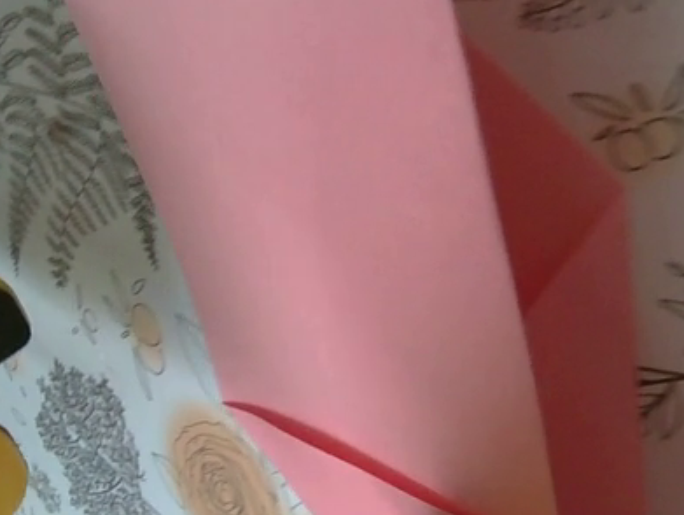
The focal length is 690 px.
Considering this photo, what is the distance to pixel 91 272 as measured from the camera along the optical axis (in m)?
0.173

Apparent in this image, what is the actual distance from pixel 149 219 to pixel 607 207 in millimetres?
100

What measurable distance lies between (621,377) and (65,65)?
13.2cm

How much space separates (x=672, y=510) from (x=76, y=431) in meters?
0.170

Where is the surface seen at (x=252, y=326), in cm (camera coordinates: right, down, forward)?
(-1.6, 1.3, 12.9)

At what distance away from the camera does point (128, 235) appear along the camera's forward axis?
0.159m

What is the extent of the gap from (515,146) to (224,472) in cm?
10.6

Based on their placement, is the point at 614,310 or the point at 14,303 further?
the point at 14,303

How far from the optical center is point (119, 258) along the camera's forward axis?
16.3 cm

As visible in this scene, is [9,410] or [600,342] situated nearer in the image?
[600,342]

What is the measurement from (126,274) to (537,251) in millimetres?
104

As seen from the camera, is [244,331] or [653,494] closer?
[653,494]

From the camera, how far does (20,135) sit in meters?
0.178

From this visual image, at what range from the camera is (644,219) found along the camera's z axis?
0.082 m

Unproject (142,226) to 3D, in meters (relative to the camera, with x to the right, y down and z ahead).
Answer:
(-0.043, -0.006, 0.154)

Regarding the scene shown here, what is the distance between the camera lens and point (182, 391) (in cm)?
16.1

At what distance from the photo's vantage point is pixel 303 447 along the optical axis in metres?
0.129

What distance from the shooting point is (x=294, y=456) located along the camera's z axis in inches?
5.33

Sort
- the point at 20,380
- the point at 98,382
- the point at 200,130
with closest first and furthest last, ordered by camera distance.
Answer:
the point at 200,130 < the point at 98,382 < the point at 20,380

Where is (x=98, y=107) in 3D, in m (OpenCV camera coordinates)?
(-0.051, -0.031, 0.153)

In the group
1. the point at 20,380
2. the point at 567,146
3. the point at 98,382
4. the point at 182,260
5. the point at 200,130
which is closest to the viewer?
the point at 567,146

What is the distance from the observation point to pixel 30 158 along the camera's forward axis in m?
0.178
